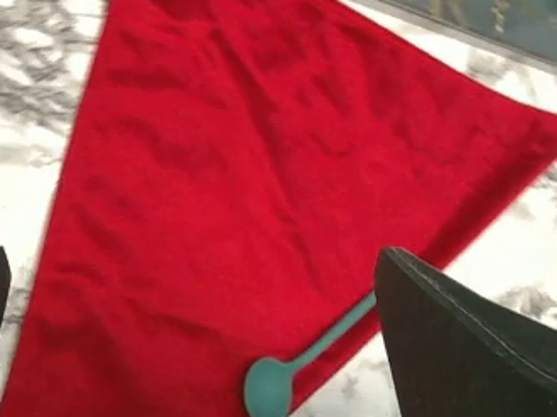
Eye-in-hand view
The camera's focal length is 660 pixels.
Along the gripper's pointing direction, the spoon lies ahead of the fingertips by 84 mm.
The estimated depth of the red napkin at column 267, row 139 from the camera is 438 mm.
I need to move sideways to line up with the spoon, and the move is 38 mm to the right.
